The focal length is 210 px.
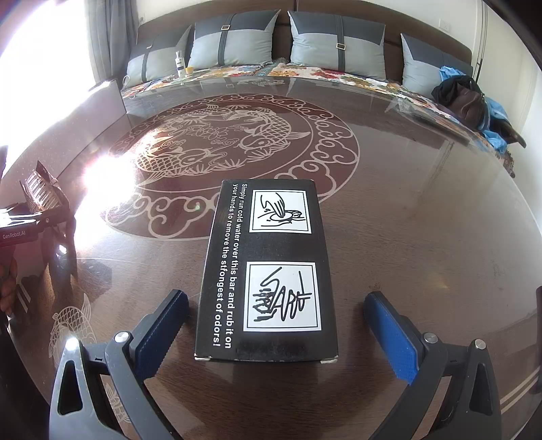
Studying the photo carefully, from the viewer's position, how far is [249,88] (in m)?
0.358

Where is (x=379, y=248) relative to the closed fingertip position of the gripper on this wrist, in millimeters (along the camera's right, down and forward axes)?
(74, -25, 6)

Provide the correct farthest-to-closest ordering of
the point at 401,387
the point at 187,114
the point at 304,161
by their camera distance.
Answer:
the point at 187,114
the point at 304,161
the point at 401,387

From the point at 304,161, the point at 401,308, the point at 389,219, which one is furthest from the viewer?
the point at 304,161

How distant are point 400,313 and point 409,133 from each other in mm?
296

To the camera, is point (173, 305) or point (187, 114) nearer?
point (173, 305)

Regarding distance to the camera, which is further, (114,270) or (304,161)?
(304,161)

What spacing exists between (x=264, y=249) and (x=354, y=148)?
0.181 meters

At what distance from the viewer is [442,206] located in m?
0.163

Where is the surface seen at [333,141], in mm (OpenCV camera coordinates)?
(68, -106, 219)

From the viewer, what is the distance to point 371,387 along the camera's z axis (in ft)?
0.270

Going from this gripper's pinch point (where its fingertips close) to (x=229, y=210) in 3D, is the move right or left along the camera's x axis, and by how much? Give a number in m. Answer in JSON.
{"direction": "left", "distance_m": 0.026}

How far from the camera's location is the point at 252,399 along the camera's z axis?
0.270 ft

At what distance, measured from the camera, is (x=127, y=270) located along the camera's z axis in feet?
0.407

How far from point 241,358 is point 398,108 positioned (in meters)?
0.512

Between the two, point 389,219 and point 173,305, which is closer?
point 173,305

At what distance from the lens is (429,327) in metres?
0.099

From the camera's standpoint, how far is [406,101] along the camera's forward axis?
0.345m

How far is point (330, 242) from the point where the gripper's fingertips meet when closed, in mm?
48

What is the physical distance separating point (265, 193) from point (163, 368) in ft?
0.400

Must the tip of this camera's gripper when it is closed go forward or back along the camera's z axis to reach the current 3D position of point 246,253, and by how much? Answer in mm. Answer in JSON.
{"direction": "back", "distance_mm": 31}

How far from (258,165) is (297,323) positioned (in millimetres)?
151

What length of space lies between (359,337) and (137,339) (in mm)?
112

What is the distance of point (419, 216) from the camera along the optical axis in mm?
154

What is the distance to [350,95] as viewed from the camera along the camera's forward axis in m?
0.352

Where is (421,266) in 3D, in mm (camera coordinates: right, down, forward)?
(109, 26, 126)

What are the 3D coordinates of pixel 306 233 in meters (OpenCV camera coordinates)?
(0.016, 0.001, 0.106)
